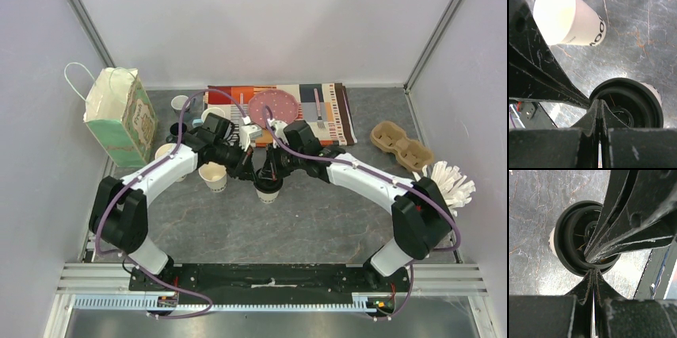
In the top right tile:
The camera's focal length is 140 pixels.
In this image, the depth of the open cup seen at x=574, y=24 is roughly nineteen centimetres.
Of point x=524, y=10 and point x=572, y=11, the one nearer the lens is point x=524, y=10.
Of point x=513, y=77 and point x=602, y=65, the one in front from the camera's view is point x=513, y=77.
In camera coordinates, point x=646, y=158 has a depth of three centimetres.
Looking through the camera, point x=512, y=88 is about eight centimetres away.
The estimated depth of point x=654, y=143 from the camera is three centimetres.
